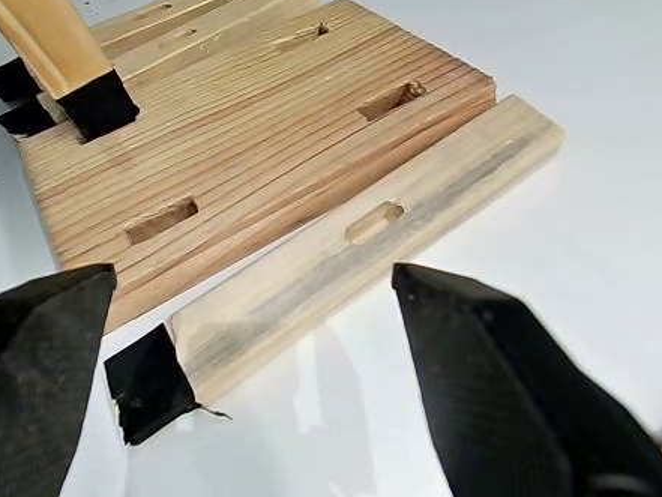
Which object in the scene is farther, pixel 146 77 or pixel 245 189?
pixel 146 77

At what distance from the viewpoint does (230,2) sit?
321 mm

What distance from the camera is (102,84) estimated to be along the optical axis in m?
0.221

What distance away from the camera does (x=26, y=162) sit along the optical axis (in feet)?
0.745

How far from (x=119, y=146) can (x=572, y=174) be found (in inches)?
8.99

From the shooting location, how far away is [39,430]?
0.214 feet

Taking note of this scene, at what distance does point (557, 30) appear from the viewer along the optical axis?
0.994ft

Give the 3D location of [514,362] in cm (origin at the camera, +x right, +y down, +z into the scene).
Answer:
(2.4, 1.5, 6.5)

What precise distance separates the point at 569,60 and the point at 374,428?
0.243m

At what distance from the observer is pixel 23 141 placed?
24.0cm

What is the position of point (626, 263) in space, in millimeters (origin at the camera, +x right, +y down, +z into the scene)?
(122, 6, 207)

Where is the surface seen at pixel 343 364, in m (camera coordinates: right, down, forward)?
(0.004, 0.047, 0.186)

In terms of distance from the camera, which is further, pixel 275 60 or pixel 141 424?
pixel 275 60

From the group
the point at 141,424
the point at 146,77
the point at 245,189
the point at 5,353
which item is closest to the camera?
the point at 5,353

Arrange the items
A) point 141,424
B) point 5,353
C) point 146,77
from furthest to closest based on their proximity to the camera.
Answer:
point 146,77
point 141,424
point 5,353

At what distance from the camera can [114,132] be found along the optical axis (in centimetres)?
23.7

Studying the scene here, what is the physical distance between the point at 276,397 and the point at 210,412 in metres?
0.026

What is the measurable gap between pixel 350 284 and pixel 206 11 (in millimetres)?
257

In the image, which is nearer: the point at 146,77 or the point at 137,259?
the point at 137,259

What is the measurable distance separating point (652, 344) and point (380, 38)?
20.2 centimetres

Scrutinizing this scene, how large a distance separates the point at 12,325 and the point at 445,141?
0.656ft

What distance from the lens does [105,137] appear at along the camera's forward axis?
23.4 centimetres

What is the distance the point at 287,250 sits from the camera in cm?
18.9
